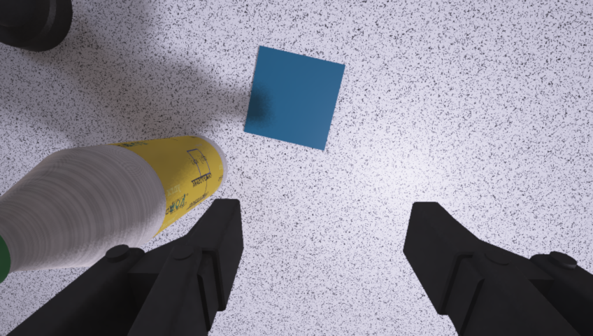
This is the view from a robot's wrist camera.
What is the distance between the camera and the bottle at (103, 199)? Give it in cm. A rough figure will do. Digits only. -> 12
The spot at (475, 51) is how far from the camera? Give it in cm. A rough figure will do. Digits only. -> 24
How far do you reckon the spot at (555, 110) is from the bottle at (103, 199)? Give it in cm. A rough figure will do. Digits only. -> 38
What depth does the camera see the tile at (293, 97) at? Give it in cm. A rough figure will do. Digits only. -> 26
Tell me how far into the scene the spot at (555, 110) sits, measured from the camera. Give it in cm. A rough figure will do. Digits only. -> 25
